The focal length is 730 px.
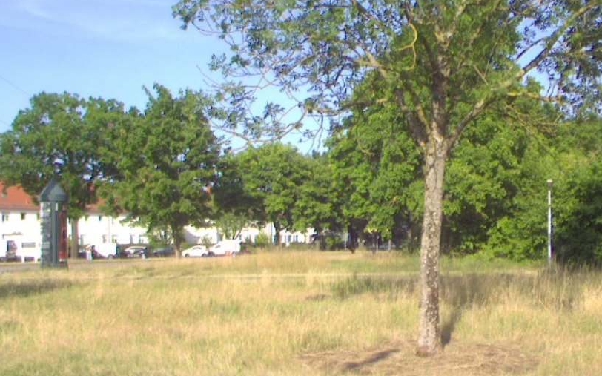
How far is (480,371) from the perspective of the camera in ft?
29.3

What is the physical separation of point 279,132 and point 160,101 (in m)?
36.7

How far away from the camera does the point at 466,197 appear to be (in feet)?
101

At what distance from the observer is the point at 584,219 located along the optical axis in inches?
1070

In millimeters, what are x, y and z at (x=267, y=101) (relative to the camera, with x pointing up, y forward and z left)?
(1480, 13420, 590)

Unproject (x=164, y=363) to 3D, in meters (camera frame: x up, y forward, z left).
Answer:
(-2.27, 9.78, 1.83)

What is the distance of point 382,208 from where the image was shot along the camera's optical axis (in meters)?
37.7

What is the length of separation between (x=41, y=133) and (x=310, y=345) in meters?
51.7

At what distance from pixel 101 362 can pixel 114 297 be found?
10793mm

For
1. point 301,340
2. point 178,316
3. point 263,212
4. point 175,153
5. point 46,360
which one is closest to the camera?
point 46,360

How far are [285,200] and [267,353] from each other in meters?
44.8

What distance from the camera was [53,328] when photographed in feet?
45.4

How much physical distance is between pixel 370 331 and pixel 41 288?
15.5m

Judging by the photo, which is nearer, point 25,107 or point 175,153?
point 175,153

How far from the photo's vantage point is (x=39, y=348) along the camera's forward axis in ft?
36.9

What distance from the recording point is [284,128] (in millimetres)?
12603

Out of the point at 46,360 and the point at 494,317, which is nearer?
the point at 46,360

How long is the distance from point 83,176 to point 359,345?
5462 cm

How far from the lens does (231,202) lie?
56.6m

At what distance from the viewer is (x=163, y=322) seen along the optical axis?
1469 centimetres

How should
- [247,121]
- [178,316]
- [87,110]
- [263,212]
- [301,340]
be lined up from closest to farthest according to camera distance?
[301,340] → [247,121] → [178,316] → [263,212] → [87,110]

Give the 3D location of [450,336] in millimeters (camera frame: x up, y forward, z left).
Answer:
(-2463, 12309, -2593)

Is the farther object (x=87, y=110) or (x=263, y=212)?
(x=87, y=110)
